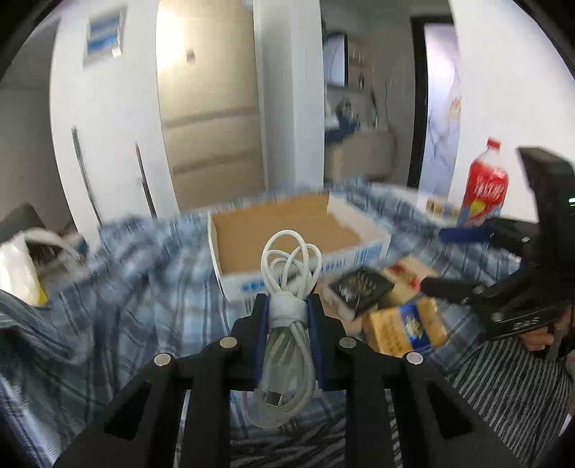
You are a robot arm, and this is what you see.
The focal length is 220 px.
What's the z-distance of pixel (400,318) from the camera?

185 millimetres

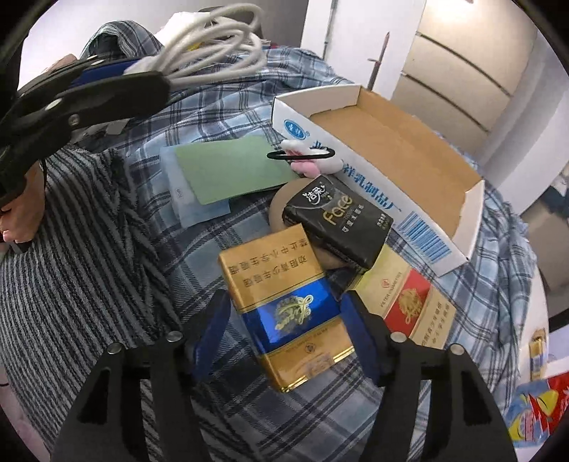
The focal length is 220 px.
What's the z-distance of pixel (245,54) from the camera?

313 millimetres

